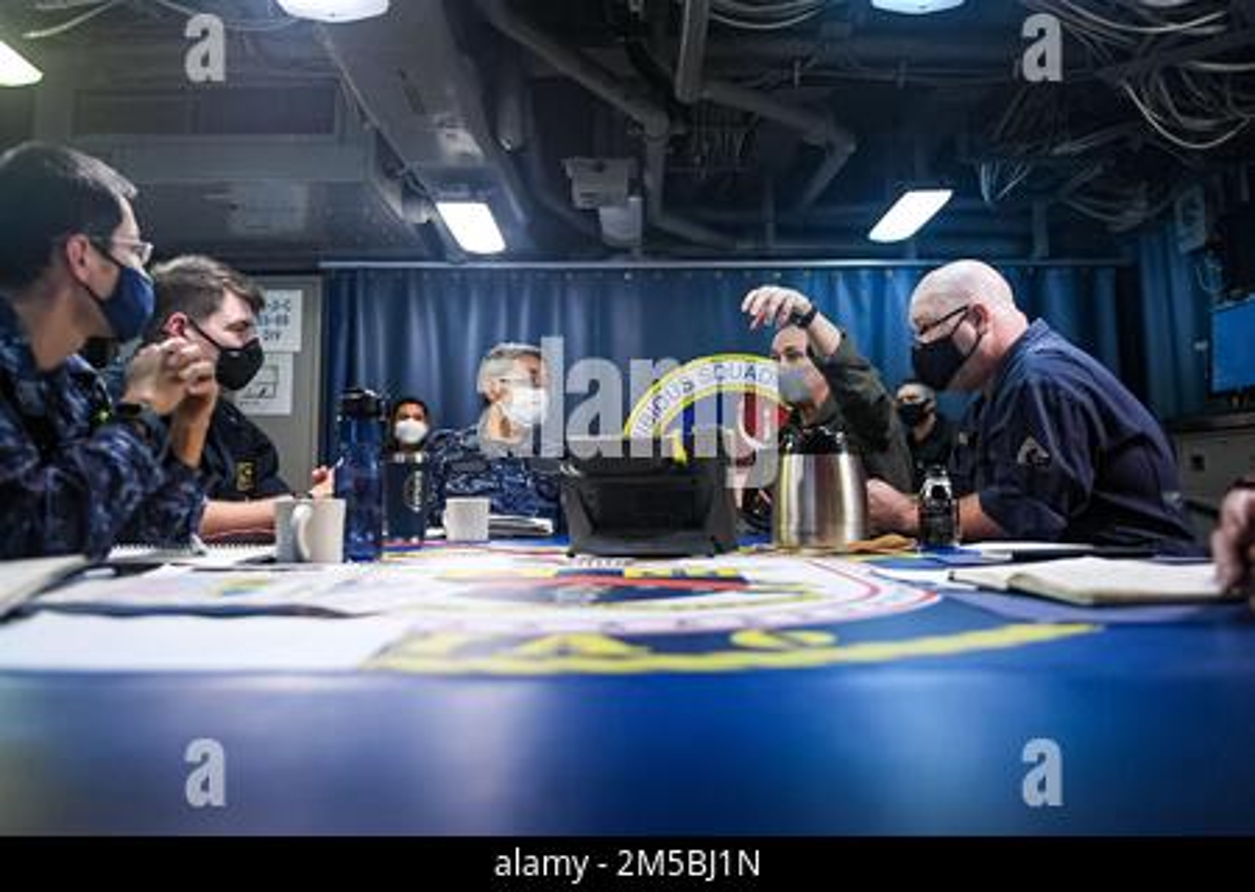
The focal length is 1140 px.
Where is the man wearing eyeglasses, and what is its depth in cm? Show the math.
Pixel: (1036, 427)
Edge pixels: (913, 296), (1164, 553)
Size in the image = √((1164 − 913)² + (553 − 296)²) = 359 px
Physical size ≈ 59.5 cm
Depth = focal length × physical size / size in the image = 1140 × 59.5 / 359 = 188.9 cm
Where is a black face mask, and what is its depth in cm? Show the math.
Pixel: (941, 358)
Edge pixels: (921, 383), (966, 308)
Size in the image = √((966 − 921)² + (383 − 308)²) = 87 px
Physical size ≈ 16.6 cm
Depth = focal length × physical size / size in the image = 1140 × 16.6 / 87 = 217.5 cm
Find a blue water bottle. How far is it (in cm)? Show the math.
Pixel: (361, 472)
Edge pixels: (358, 388), (363, 558)
Size in the image = √((363 − 358)² + (558 − 388)²) = 170 px
Physical size ≈ 22.9 cm
Depth = focal length × physical size / size in the image = 1140 × 22.9 / 170 = 153.6 cm
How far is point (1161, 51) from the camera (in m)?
2.897
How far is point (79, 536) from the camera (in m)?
1.316
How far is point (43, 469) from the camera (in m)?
1.327
